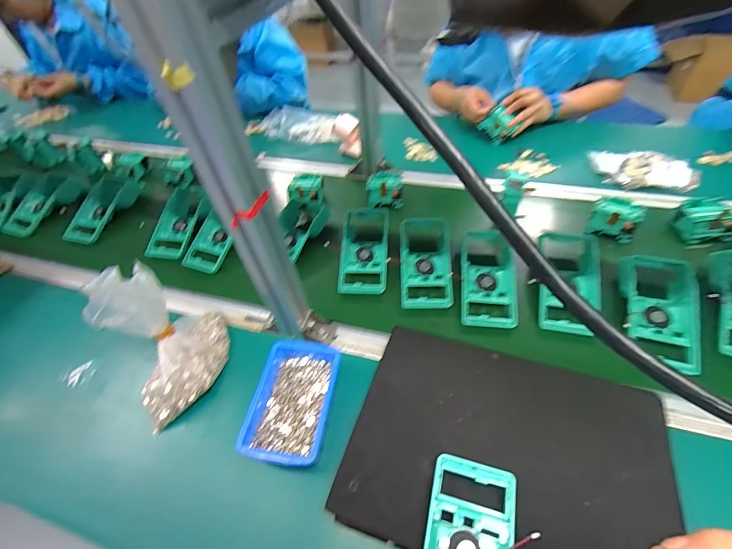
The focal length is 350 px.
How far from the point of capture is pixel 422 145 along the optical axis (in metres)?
0.871

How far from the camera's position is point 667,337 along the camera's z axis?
486 millimetres

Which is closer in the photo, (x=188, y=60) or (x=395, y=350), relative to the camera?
(x=188, y=60)

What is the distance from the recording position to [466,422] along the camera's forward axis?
16.67 inches

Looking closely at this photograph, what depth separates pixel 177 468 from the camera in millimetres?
484

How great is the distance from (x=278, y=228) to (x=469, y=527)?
1.252 ft

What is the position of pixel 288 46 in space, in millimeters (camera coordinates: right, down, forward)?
(-237, -698, 1059)

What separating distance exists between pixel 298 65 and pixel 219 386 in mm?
984

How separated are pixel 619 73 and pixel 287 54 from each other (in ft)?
2.972

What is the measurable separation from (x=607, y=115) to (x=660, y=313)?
1.964 meters

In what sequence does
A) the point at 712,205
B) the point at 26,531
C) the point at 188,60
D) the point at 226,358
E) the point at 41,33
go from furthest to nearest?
the point at 41,33 → the point at 26,531 → the point at 712,205 → the point at 226,358 → the point at 188,60

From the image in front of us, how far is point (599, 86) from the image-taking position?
875 mm

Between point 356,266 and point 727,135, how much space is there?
931mm

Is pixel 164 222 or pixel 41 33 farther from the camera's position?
pixel 41 33

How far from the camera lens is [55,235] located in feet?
2.477

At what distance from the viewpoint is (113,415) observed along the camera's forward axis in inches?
20.39

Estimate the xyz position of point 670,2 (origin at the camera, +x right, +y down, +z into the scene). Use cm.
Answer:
(23.3, -20.8, 26.5)

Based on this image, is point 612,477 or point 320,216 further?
point 320,216

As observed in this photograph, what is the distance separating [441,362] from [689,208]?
538 millimetres

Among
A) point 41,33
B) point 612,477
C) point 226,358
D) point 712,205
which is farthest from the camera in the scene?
point 41,33

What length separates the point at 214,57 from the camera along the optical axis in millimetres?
269

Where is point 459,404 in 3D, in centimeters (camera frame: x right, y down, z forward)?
(11.7, 16.3, 43.3)

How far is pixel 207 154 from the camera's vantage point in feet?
1.009
